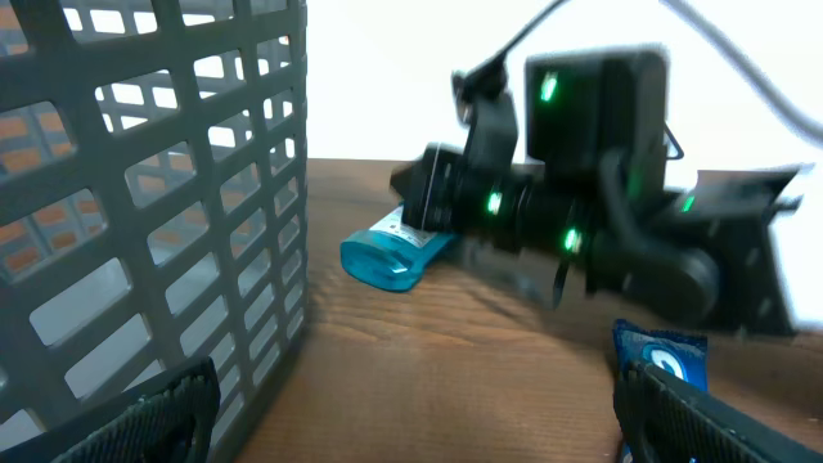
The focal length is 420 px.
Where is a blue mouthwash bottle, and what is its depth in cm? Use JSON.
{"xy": [387, 251], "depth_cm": 35.2}
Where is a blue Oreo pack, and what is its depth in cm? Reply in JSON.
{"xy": [673, 349], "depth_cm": 28.2}
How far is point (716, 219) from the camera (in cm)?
17.9
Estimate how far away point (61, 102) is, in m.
0.096
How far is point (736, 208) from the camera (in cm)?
17.9
